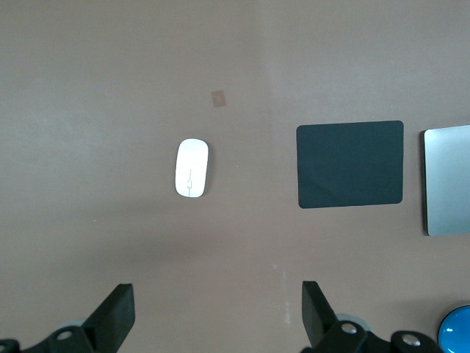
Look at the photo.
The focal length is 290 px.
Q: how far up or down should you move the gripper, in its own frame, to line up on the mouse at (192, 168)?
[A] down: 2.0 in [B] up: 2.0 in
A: B
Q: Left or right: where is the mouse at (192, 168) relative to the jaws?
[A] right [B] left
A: B
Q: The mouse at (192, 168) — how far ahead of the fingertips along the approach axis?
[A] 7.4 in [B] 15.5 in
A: B
